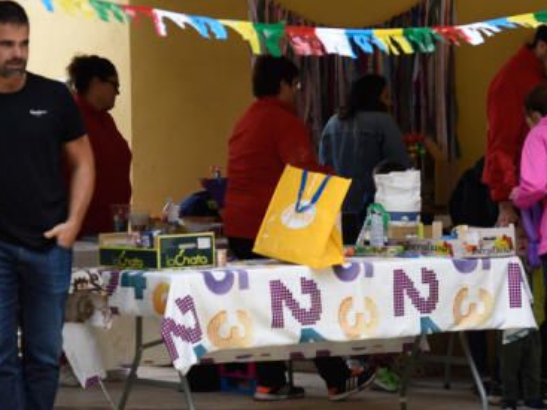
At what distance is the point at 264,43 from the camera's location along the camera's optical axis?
927 centimetres

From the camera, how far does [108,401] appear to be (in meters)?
12.2

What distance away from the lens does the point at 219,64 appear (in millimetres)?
14813

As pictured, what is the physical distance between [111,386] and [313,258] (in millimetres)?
3368

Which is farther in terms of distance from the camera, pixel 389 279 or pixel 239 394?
pixel 239 394

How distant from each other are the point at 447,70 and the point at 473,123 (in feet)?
1.26

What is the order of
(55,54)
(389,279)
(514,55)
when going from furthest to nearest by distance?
(55,54) > (514,55) > (389,279)

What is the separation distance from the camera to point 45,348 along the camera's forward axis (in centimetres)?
929

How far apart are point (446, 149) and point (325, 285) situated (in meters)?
3.81

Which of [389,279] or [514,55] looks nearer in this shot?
[389,279]

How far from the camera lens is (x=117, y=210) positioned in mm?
10824

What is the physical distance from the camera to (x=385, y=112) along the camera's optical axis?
12720mm

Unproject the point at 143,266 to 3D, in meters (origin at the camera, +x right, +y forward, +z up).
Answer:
(-0.62, 9.92, -0.29)

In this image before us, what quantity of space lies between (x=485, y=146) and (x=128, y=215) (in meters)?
3.56

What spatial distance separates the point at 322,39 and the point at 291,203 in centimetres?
110

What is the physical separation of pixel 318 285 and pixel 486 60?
401 cm

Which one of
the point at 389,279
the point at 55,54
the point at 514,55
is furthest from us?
the point at 55,54

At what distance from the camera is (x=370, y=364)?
12751 millimetres

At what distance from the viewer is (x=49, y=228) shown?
9.12 meters

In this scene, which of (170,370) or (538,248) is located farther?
(170,370)

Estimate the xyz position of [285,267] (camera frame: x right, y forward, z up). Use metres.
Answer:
(0.06, 10.04, -0.30)

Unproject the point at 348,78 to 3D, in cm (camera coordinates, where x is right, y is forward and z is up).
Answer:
(50, 1401, 85)

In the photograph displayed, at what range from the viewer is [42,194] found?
29.7ft
